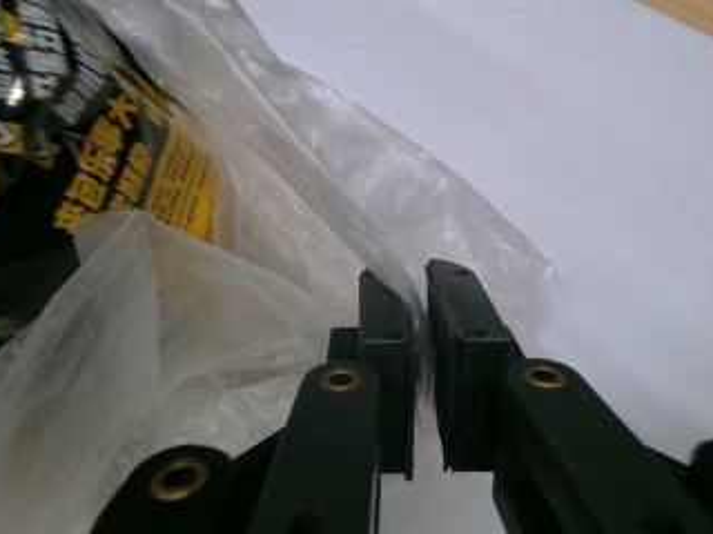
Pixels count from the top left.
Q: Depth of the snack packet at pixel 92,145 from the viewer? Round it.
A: ~11 centimeters
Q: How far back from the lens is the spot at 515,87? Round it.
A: ~24 centimeters
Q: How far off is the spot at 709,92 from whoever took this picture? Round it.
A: ~23 centimeters
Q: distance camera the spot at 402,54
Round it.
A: ~26 centimeters
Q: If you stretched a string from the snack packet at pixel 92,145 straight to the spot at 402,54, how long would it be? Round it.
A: ~19 centimeters
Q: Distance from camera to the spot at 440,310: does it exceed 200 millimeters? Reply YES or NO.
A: NO
